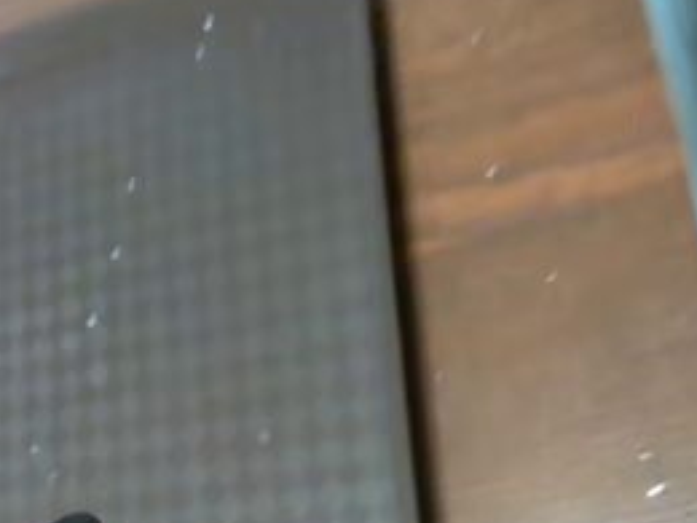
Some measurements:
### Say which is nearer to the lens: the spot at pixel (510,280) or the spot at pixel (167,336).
the spot at pixel (510,280)

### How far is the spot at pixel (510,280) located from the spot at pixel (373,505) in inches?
4.3 inches

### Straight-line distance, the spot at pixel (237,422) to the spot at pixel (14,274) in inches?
6.3 inches

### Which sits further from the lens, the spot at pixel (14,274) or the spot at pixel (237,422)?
the spot at pixel (14,274)

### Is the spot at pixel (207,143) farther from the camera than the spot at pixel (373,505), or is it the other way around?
the spot at pixel (207,143)

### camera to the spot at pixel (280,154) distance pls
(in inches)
16.4 inches

